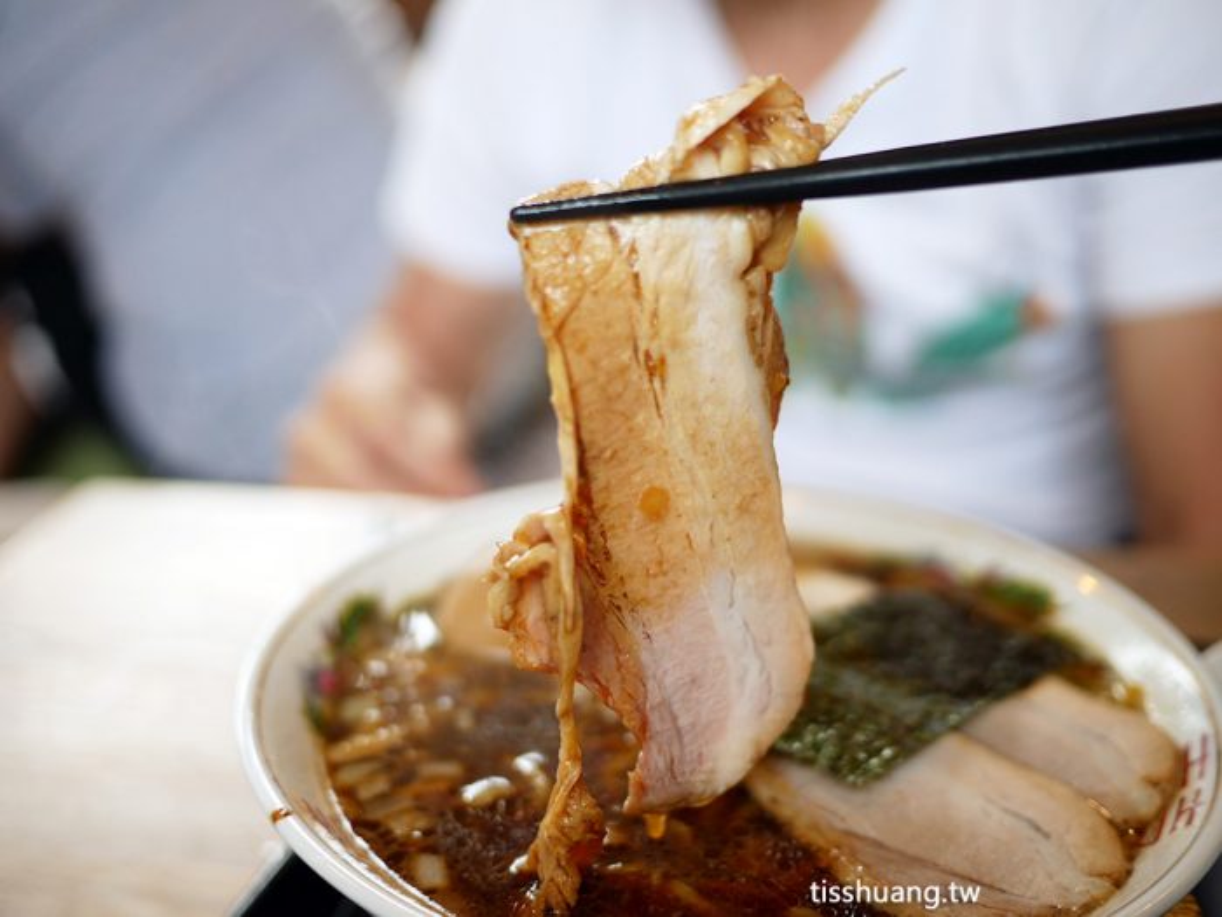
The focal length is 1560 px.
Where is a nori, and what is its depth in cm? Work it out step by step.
Pixel: (910, 680)
Endpoints: (774, 746), (1064, 638)
Apparent span = sqrt((1064 - 774)**2 + (746 - 638)**2) = 309 px
Real span ~ 7.0 cm
Depth = focal length * real span / apparent span = 1560 * 7.0 / 309 = 35.3 cm
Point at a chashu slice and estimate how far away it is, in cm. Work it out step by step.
Pixel: (664, 475)
Endpoints: (573, 895), (706, 105)
Apparent span = sqrt((706 - 573)**2 + (895 - 105)**2) = 801 px
Real span ~ 15.1 cm
Depth = focal length * real span / apparent span = 1560 * 15.1 / 801 = 29.4 cm
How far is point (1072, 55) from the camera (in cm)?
49.0
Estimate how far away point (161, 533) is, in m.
0.476
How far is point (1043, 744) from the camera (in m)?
0.330
